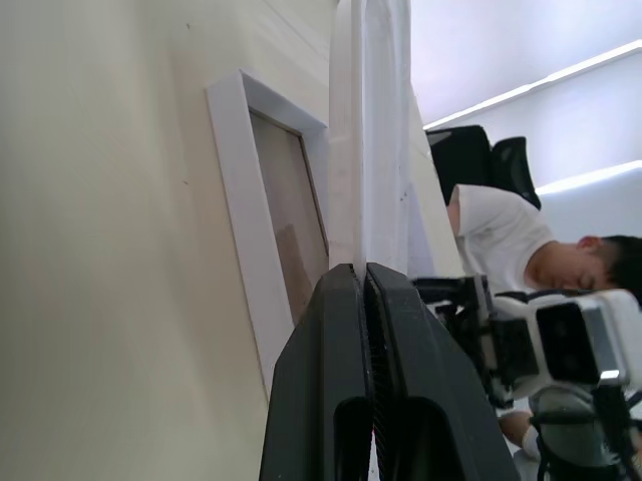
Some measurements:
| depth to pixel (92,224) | 129 millimeters |
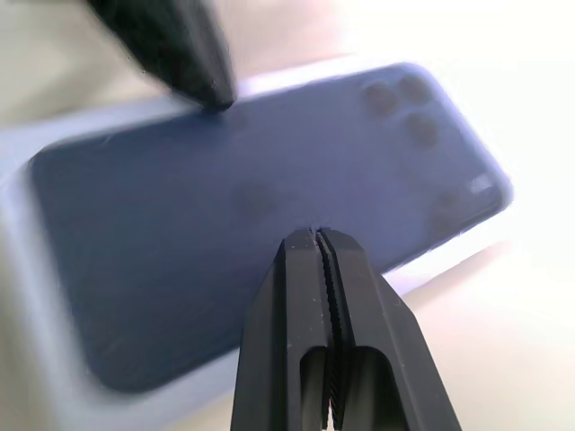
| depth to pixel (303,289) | 67 millimeters |
